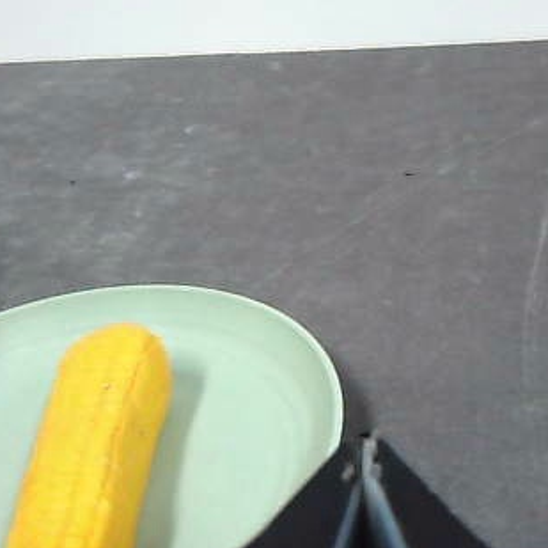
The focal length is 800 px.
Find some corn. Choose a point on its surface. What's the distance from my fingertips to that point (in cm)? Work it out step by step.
Where the fingertips would meet: pixel (363, 460), depth ≈ 13.4 cm
Corn: pixel (94, 469), depth ≈ 25.2 cm
Forward = object depth − fingertip depth = 25.2 − 13.4 = 11.8 cm
Right of the fingertips ≈ -8.4 cm
Down from the fingertips ≈ 2.5 cm
Straight-line distance = √(forward² + right² + down²) = √(11.8² + (-8.4)² + 2.5²) = 14.7 cm
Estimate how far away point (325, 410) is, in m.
0.295
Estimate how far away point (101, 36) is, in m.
0.767
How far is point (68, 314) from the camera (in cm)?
36.1
